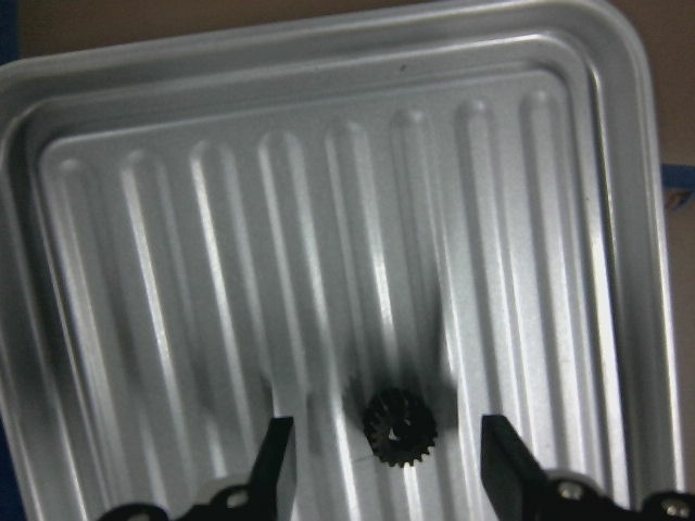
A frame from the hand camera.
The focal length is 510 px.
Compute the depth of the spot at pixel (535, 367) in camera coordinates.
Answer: approx. 17 centimeters
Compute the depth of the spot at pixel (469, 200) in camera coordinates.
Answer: approx. 16 centimeters
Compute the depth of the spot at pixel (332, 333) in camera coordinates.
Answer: approx. 16 centimeters
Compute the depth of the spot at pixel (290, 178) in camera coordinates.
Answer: approx. 16 centimeters
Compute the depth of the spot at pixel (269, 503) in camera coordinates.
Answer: approx. 11 centimeters
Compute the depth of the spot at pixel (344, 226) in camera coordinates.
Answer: approx. 16 centimeters
